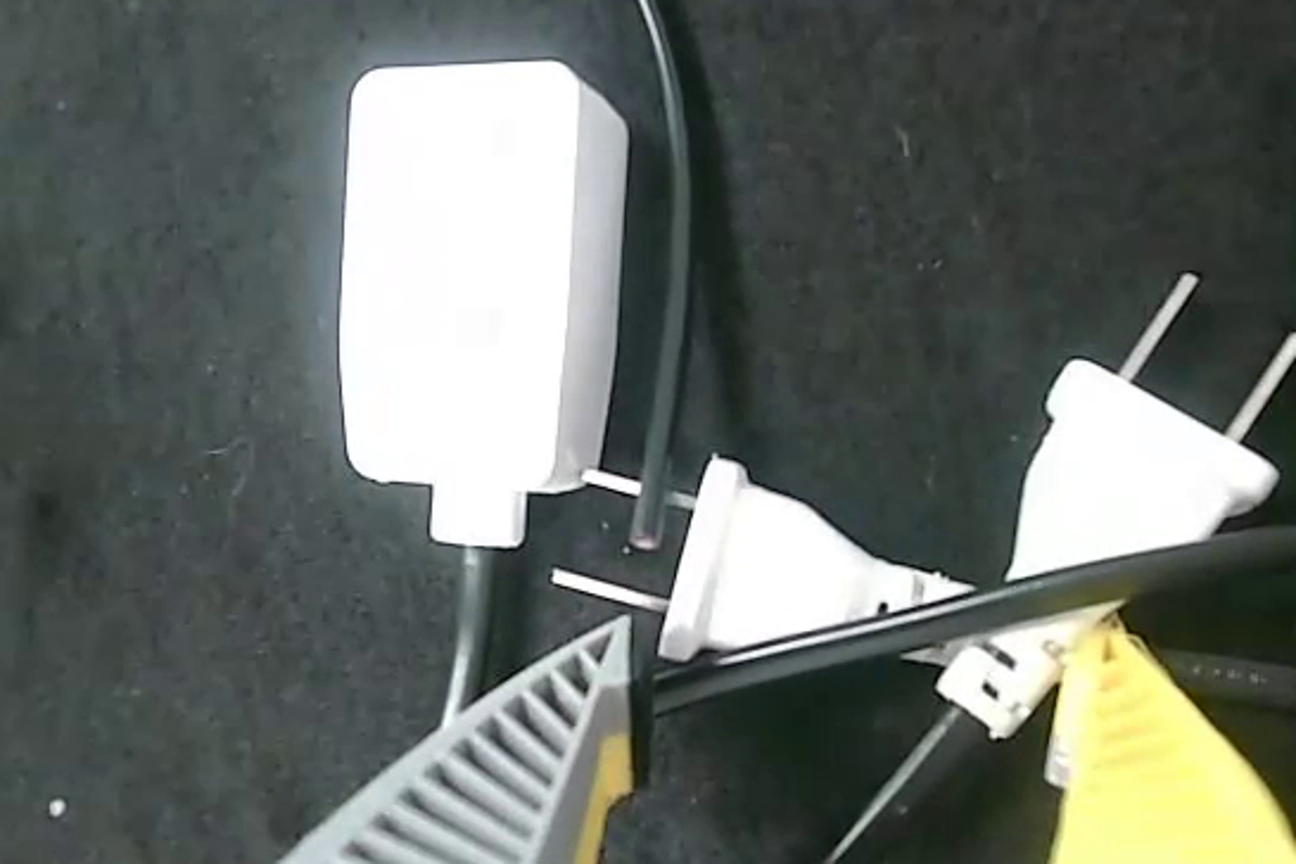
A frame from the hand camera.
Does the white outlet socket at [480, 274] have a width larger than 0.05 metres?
No
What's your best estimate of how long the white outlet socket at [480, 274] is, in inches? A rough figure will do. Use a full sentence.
Measured along its longest side, the white outlet socket at [480, 274] is about 2 inches.
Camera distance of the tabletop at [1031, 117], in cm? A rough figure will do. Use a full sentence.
Seen from the camera, the tabletop at [1031, 117] lies at a depth of 13 centimetres.
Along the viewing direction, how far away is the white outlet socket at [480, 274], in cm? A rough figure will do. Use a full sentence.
Along the camera's viewing axis, the white outlet socket at [480, 274] is 13 centimetres out.
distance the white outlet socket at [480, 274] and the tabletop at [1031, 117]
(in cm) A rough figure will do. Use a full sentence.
The distance separating the white outlet socket at [480, 274] and the tabletop at [1031, 117] is roughly 7 centimetres.
